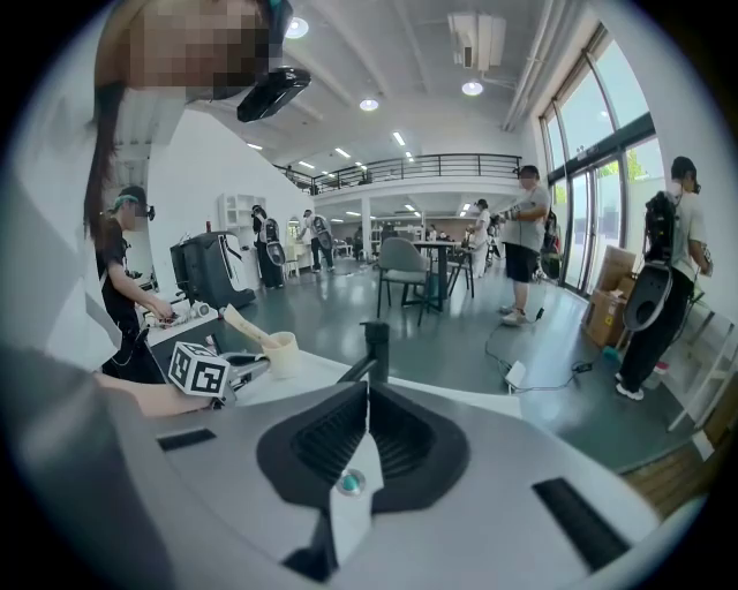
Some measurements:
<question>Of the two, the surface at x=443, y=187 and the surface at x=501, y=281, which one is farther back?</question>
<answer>Farther: the surface at x=443, y=187</answer>
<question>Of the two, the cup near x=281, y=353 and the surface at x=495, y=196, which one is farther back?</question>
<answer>Farther: the surface at x=495, y=196</answer>
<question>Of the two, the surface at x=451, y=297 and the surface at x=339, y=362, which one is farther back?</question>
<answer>Farther: the surface at x=451, y=297</answer>
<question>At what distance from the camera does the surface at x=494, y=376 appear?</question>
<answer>It's about 93 cm away.</answer>
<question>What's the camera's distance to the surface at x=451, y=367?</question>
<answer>Roughly 106 cm from the viewpoint.</answer>
